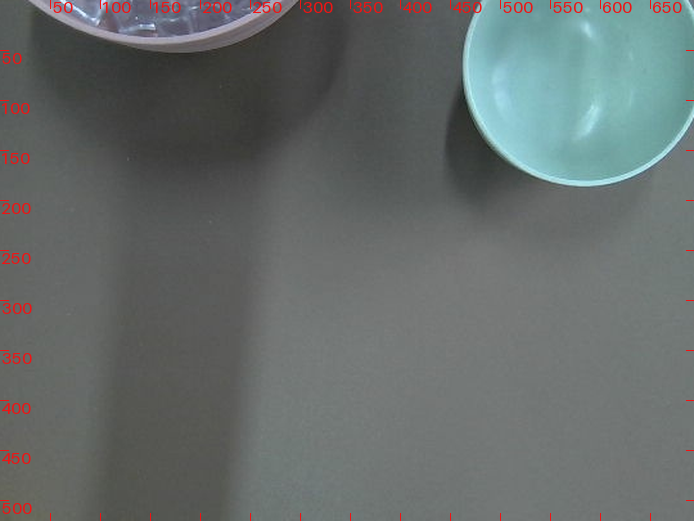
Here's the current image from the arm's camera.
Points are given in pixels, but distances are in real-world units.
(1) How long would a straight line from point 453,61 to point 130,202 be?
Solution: Approximately 9.0 in.
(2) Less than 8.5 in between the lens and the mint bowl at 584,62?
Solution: no
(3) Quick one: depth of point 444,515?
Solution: 15.6 in from the camera.
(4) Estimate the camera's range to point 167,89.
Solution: 15.1 in or so.
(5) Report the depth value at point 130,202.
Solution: Somewhere near 15.2 in.
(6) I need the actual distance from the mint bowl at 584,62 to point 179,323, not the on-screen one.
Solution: Close to 12.2 in.
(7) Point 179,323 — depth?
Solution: Estimated at 15.3 in.
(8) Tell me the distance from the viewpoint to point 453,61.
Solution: It's roughly 15.2 in from the lens.
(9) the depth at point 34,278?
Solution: I'd say 15.2 in.
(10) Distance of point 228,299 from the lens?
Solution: It's about 15.3 in away.
